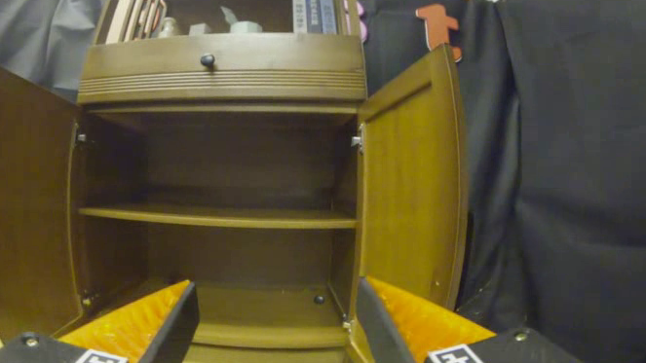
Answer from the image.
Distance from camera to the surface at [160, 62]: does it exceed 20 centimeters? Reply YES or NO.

YES

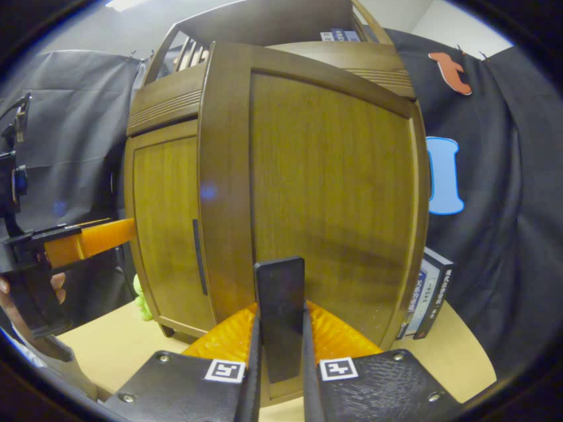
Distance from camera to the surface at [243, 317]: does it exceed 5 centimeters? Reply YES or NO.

YES

